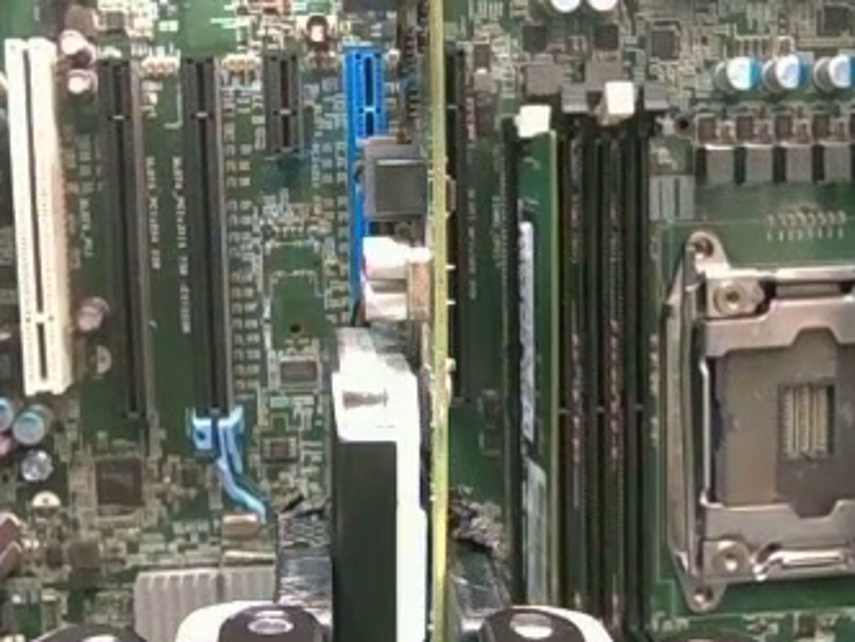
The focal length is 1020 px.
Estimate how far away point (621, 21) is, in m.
0.260
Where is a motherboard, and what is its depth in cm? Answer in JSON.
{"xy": [779, 112], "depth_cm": 26.3}
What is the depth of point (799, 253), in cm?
26.7
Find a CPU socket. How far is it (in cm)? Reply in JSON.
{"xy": [802, 375], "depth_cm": 26.8}
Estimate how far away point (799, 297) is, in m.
0.265
